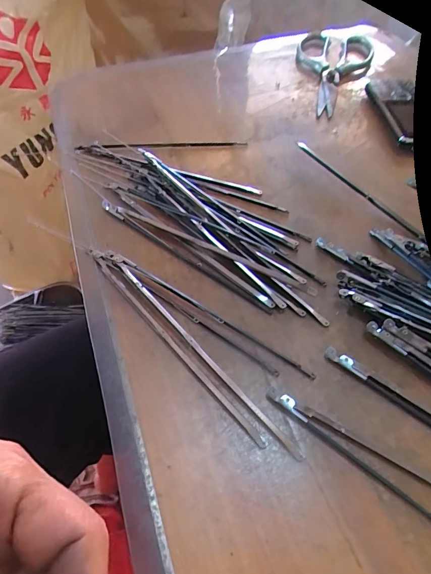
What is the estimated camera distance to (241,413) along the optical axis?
0.21 metres

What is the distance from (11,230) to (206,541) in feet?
3.50

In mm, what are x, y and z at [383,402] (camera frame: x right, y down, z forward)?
(99, 68, 216)

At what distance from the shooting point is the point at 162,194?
315mm

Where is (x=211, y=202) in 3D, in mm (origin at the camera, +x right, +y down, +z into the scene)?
(-3, -72, 309)

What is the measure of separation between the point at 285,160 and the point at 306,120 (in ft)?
0.25

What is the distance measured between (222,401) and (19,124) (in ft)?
2.16

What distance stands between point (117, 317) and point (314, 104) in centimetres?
32.8

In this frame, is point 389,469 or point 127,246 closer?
point 389,469

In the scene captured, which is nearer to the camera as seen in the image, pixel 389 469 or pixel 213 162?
pixel 389 469

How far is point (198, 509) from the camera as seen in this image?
185 millimetres

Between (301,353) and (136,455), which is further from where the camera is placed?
(301,353)

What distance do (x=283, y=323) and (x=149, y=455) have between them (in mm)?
118

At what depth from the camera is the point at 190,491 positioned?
7.50 inches

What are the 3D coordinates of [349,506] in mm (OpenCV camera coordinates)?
(67, 110, 184)

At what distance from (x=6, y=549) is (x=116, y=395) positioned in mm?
103

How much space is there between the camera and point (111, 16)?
0.73 metres

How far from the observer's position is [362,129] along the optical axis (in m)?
0.39

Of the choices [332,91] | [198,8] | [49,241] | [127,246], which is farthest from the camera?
[49,241]

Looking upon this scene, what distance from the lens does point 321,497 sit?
0.19m

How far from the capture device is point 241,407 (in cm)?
21.4

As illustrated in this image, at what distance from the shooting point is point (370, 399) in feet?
0.71

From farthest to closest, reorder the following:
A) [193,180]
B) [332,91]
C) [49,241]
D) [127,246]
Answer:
[49,241]
[332,91]
[193,180]
[127,246]
